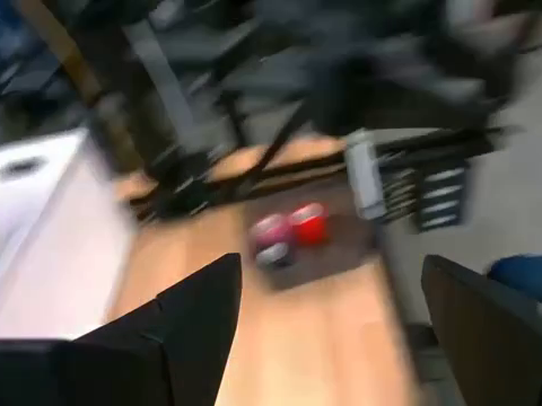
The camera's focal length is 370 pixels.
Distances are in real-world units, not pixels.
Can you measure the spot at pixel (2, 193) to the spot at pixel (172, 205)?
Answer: 11.1 inches
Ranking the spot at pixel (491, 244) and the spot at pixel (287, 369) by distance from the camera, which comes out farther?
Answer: The spot at pixel (491, 244)
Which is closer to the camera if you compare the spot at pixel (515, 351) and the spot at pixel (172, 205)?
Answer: The spot at pixel (515, 351)
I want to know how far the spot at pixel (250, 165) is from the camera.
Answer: 31.3 inches
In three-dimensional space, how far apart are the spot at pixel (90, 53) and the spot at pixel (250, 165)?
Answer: 14.6 inches
